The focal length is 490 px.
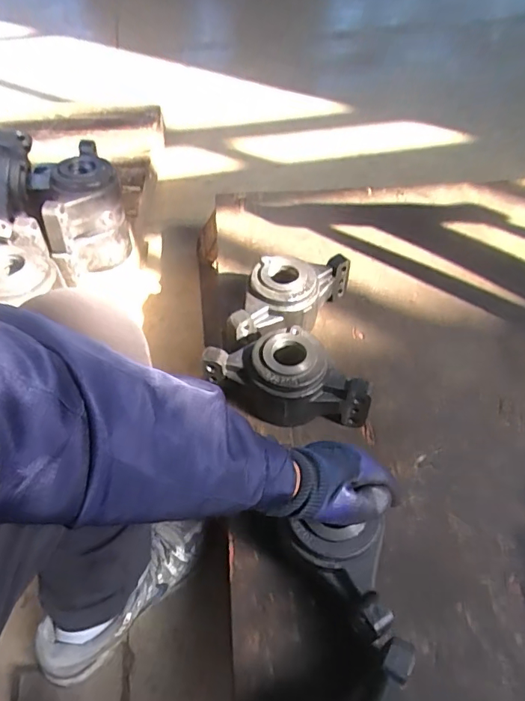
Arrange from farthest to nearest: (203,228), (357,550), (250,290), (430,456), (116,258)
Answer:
(203,228) → (116,258) → (250,290) → (430,456) → (357,550)

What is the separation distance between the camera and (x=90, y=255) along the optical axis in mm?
851

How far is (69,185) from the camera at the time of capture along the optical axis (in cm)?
79.0

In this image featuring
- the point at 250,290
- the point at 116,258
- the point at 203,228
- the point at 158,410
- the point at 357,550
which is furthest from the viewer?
the point at 203,228

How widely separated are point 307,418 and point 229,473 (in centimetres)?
34.2

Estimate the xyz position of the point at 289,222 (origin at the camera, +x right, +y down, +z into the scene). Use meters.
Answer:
(0.055, -0.256, 0.970)

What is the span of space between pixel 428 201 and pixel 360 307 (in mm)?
357

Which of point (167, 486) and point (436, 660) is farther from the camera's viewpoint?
point (436, 660)

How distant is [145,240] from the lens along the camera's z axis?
3.675ft

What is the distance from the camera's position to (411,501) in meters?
0.618

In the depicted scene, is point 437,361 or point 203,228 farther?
point 203,228

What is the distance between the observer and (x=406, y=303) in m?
0.823

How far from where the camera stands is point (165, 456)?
0.317 meters

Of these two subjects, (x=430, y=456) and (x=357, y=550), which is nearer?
(x=357, y=550)

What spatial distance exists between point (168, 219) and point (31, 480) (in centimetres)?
110.7

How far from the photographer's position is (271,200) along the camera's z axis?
1.014 metres

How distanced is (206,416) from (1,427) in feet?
0.481

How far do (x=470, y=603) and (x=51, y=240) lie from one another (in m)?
0.763

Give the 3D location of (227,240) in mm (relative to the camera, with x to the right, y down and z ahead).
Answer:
(-68, -214, 949)

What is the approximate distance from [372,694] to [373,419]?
333 mm

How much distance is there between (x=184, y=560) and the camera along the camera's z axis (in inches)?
25.45

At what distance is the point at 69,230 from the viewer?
2.555 ft

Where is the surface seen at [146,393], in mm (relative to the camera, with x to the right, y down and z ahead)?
(-74, 27, 310)
